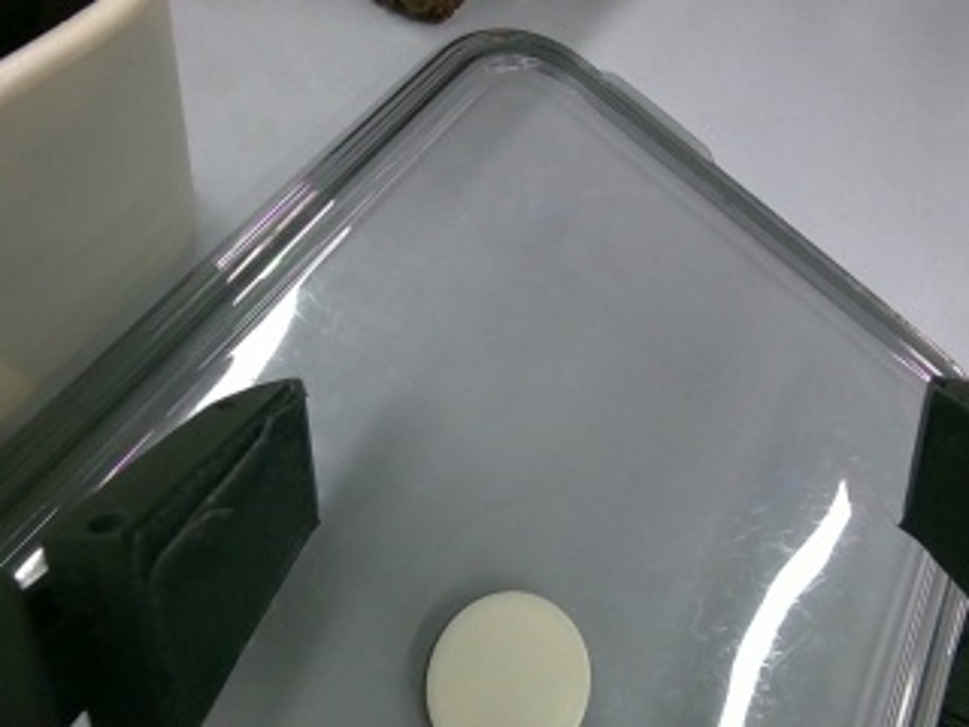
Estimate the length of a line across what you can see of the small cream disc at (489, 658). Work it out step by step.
Real span ≈ 3.3 cm
Endpoints: (431, 658), (585, 658)
Span in pixels = 585 - 431 = 154 px
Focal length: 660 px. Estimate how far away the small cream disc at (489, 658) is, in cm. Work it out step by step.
Distance = focal length × real span / span in pixels = 660 × 3.3 / 154 = 14.1 cm
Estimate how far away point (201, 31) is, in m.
0.16
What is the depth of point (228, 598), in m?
0.07
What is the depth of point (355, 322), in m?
0.15
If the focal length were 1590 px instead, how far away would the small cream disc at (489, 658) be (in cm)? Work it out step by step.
Distance = focal length × real span / span in pixels = 1590 × 3.3 / 154 = 34.1 cm
